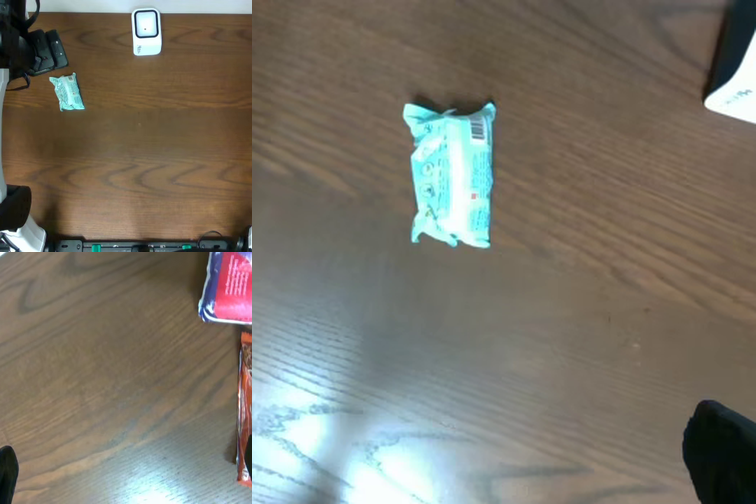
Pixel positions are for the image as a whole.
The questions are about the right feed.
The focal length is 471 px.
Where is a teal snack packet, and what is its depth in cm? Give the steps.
Pixel: (454, 172)
Edge pixels: (412, 174), (492, 174)
Size in the image = 492 - 412 = 80 px
True size ≈ 6.7 cm
Distance = focal length × true size / size in the image = 471 × 6.7 / 80 = 39.4 cm
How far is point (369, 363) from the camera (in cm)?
42.5
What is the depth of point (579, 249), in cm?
44.0
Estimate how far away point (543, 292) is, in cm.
43.9
